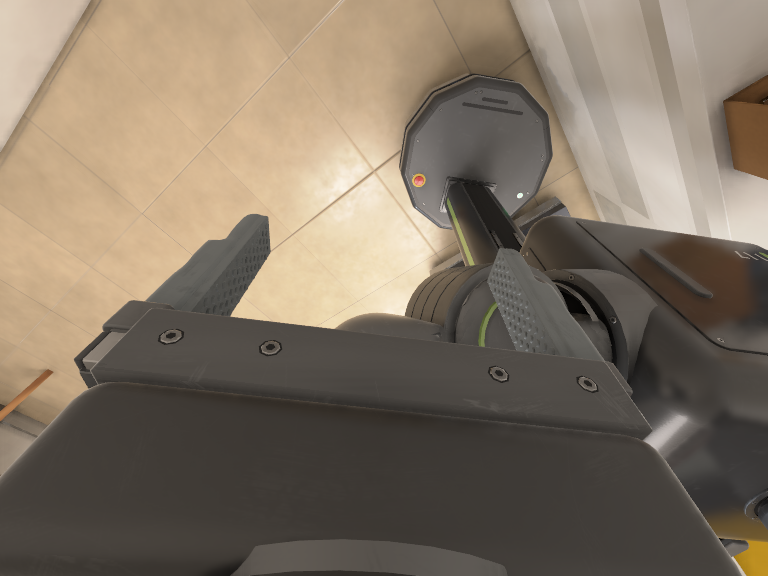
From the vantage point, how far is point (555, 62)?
1030 millimetres

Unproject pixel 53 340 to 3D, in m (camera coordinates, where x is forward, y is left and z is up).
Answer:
(2.056, 2.066, -0.328)

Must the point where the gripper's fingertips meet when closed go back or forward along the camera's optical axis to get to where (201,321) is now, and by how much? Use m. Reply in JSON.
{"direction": "back", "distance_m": 0.089}

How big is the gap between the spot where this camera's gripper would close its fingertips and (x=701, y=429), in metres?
0.210

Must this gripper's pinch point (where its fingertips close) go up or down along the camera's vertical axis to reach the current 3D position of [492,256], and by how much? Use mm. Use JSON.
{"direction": "up", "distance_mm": 50}

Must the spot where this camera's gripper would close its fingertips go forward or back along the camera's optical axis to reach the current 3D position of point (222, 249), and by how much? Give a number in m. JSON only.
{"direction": "back", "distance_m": 0.040}

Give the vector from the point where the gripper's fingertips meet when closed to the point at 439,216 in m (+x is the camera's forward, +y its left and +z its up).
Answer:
(1.085, -0.211, 0.252)

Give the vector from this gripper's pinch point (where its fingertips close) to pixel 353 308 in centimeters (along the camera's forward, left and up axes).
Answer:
(168.2, 17.1, -13.4)

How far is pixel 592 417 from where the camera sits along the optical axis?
67 mm

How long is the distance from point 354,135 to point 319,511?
57.01 inches

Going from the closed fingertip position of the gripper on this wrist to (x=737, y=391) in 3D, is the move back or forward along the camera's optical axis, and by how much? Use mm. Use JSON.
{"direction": "forward", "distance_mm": 20}

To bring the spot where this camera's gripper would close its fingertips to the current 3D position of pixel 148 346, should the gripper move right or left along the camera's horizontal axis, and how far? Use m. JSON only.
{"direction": "left", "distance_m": 0.047}

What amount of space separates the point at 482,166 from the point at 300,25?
0.798m

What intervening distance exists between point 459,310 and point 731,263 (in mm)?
310

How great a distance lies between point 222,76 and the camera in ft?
4.040

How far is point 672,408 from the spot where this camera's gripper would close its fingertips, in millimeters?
195

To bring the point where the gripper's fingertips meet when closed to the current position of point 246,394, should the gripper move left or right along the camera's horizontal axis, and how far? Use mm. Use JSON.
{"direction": "left", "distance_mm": 26}

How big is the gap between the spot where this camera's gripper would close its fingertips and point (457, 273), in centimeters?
9.3

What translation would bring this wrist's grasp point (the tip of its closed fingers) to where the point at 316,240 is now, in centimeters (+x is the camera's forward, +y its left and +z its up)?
(144.7, 33.0, 21.4)

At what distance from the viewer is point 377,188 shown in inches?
57.31
